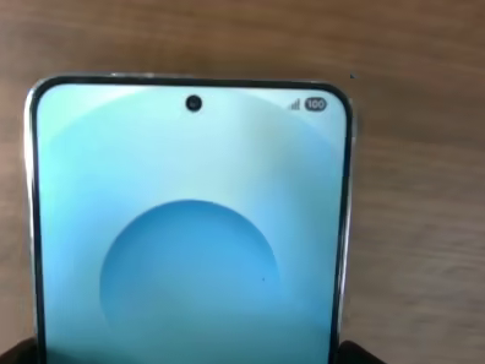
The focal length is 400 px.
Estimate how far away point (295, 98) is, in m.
0.079
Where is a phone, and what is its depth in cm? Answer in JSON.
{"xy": [189, 177], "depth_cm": 8.1}
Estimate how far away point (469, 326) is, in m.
0.106
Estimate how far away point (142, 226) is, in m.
0.082
